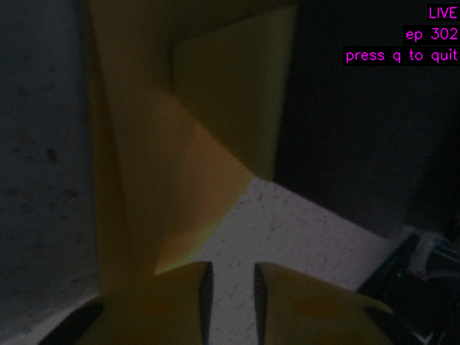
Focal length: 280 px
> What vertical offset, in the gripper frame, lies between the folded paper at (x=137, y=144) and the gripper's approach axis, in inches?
Moving 1.7 in up aligns it.
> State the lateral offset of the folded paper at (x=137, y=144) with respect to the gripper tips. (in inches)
Probably 1.1 in left.
